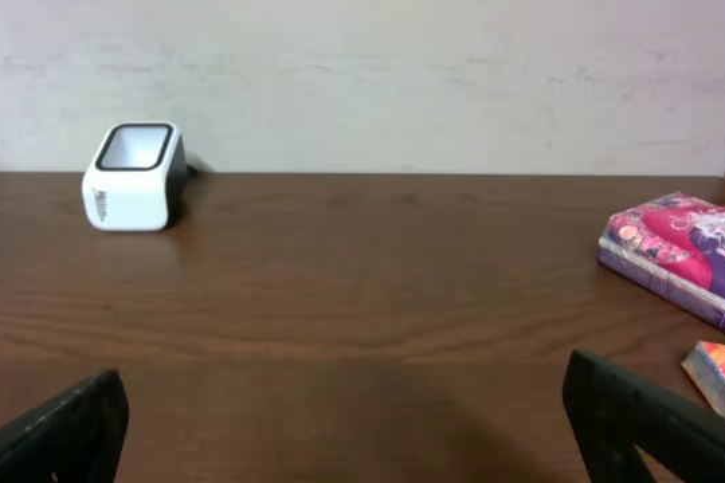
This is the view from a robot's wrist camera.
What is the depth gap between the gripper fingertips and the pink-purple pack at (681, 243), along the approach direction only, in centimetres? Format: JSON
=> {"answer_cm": 25.6}
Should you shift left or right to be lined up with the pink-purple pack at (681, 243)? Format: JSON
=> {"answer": "right"}
